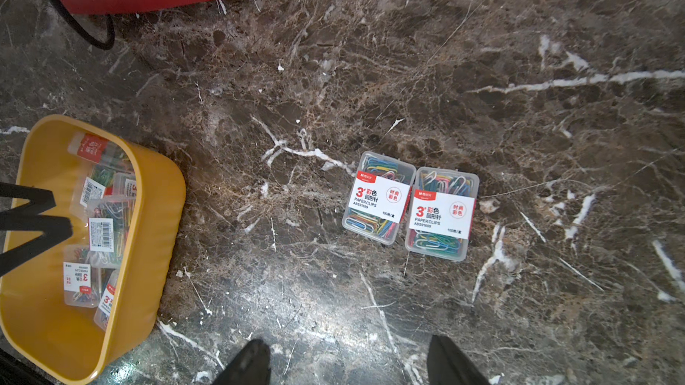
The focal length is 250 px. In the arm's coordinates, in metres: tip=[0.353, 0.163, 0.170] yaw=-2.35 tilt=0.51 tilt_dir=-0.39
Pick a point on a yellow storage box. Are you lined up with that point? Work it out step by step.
Yellow storage box: pixel (50, 331)
Going straight down, the gripper lands at: (384, 262)
Gap right in the picture ≈ -0.380 m
Gap up in the picture ≈ -0.085 m
Picture right, in the arm's axes = (cos(yaw), sin(yaw)) = (cos(-2.35), sin(-2.35)) = (-0.703, -0.711)
Picture up, in the arm's axes = (-sin(yaw), cos(yaw)) = (0.711, -0.703)
Move = gap right · picture right + gap up · picture up = -0.380 · (-0.703, -0.711) + (-0.085) · (0.711, -0.703) = (0.207, 0.330) m
Target = tip + move = (0.353, 0.163) + (0.207, 0.330) = (0.560, 0.493) m
Distance to move = √(0.207² + 0.330²) = 0.390 m
Lined up (within 0.02 m)? 0.390 ≥ 0.02, so no
